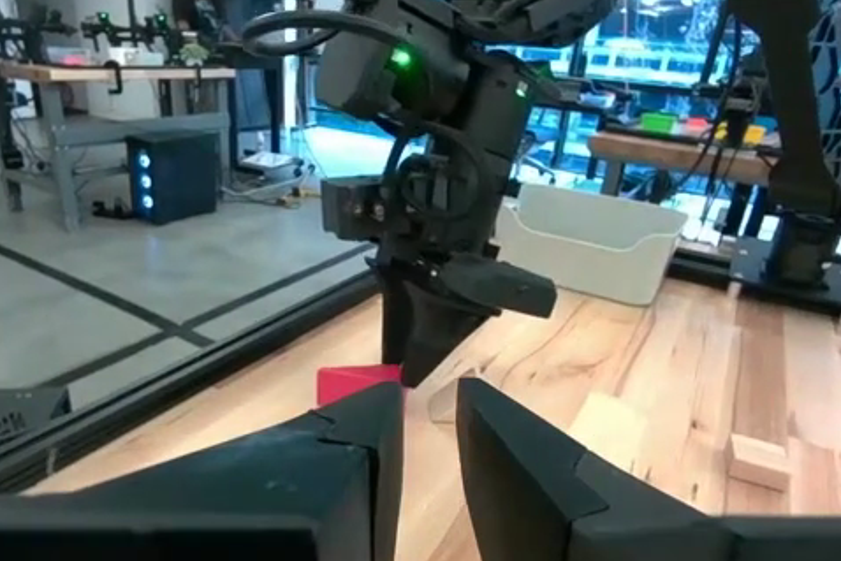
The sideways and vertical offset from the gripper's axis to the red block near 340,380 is 3 cm left and 12 cm down.
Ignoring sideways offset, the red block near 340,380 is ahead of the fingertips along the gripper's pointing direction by 24 cm.
